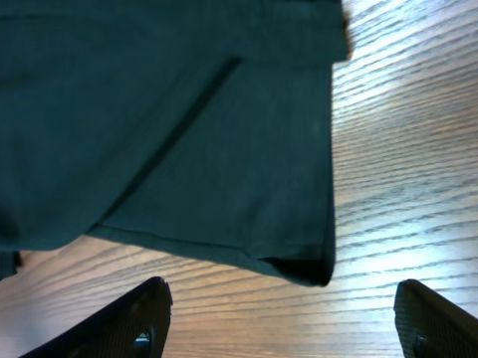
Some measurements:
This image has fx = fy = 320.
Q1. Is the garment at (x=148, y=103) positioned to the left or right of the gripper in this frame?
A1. left

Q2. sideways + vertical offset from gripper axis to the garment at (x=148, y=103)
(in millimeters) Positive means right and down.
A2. -87, -28

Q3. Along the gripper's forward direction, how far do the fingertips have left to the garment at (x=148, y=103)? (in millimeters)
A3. 138

